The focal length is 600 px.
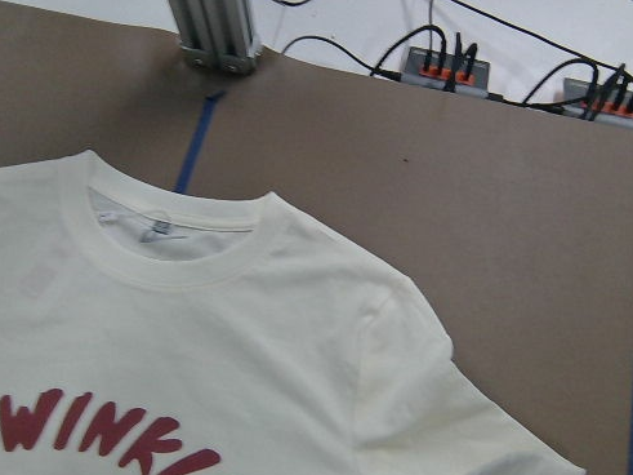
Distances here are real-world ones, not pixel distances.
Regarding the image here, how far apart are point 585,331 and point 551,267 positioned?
0.057 meters

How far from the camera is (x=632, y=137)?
21.00 inches

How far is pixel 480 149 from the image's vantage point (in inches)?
20.93

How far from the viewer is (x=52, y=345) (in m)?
0.472

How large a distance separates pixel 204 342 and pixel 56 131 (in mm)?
242

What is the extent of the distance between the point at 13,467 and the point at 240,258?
0.228m

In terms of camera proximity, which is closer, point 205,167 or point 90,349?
point 90,349

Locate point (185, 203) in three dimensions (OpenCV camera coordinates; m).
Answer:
(-0.113, -0.029, 0.516)

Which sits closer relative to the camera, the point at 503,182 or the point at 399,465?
the point at 399,465

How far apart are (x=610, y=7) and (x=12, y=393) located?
29.60 inches

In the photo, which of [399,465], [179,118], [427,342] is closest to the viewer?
[399,465]

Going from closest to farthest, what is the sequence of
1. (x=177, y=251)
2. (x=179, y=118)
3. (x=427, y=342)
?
(x=427, y=342) < (x=177, y=251) < (x=179, y=118)

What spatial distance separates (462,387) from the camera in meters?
0.457

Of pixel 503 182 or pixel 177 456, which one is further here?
pixel 503 182

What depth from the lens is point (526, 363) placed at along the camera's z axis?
463 millimetres

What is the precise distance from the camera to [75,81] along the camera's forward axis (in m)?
0.563

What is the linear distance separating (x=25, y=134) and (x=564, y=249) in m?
0.483

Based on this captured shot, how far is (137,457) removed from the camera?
438 millimetres

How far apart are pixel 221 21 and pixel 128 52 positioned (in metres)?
0.123

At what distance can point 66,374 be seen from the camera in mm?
463

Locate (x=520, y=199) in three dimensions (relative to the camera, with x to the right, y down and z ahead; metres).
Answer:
(0.176, -0.033, 0.514)

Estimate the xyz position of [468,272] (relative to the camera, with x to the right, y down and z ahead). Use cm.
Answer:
(12.6, 2.9, 49.1)

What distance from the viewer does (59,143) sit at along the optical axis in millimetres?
540
